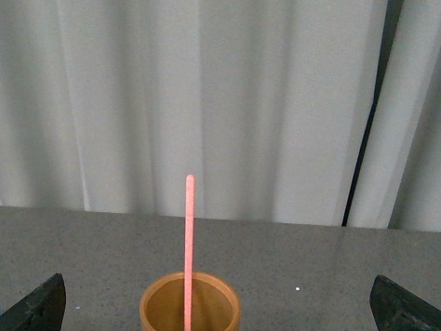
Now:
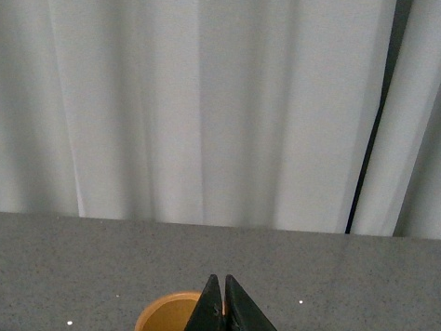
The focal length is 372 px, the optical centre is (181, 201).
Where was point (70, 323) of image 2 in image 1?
[77, 308]
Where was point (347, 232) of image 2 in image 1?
[343, 225]
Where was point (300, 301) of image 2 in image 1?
[297, 288]
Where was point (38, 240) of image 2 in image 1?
[46, 232]
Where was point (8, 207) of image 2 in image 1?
[16, 202]
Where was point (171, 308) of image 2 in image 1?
[174, 286]
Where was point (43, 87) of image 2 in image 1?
[51, 86]
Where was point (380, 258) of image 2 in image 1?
[374, 249]
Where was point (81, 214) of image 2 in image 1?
[86, 208]
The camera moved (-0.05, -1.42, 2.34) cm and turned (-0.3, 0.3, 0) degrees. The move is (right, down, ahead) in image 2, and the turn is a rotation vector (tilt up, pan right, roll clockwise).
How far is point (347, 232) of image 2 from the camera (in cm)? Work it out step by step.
Same point in image 1: (343, 225)
Lens distortion: small
With the camera's turn undone = (343, 225) rotated by (0.3, -0.3, 0) degrees = (341, 223)
Disparity in y = 223 − 232 = -9 px, too small to triangulate
Depth ≈ 61.0 cm
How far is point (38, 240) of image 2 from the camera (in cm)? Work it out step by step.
Same point in image 1: (46, 232)
Lens distortion: small
With the camera's turn undone = (46, 232) rotated by (0.3, -0.3, 0) degrees = (44, 230)
Disparity in y = 230 − 240 = -10 px
Pixels from centre = 230 − 201 = 29 px
Depth = (focal length × move down − pixels from centre × move ahead) / disparity = (372 × (-1.42) − 29 × 2.34) / (-10) = (-528.24 − 67.86) / (-10) = -596.1 / (-10) = 59.6 cm
